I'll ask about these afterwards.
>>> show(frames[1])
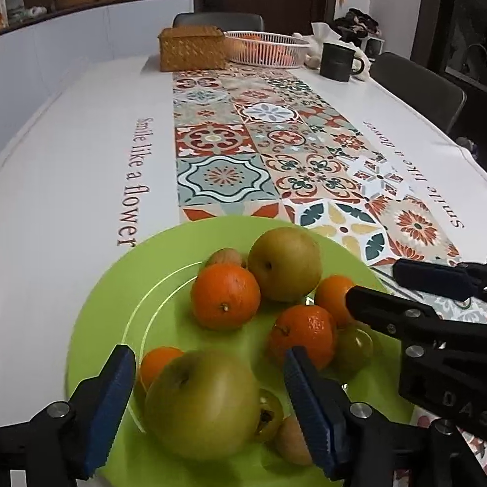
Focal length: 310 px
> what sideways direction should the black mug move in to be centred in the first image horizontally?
left
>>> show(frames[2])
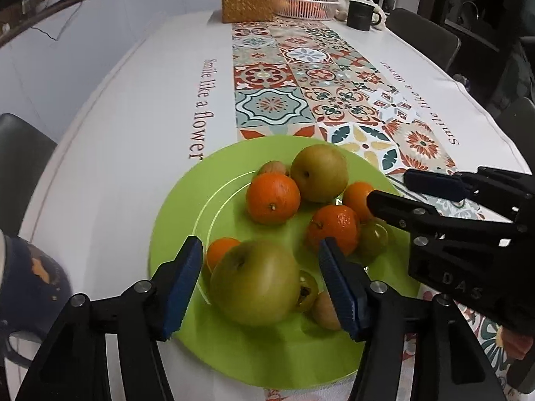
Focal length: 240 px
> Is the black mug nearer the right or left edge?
right
